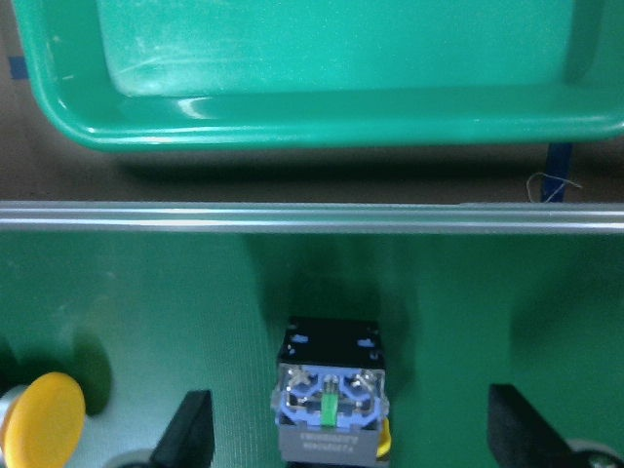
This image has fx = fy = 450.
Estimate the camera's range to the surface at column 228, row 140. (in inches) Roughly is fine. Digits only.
7
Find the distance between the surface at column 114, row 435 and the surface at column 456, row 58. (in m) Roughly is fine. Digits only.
0.21
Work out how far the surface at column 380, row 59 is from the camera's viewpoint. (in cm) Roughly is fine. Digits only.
19
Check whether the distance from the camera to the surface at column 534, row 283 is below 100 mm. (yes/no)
No.
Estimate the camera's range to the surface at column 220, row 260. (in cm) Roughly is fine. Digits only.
16
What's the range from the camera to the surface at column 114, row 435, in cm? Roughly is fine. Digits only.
19
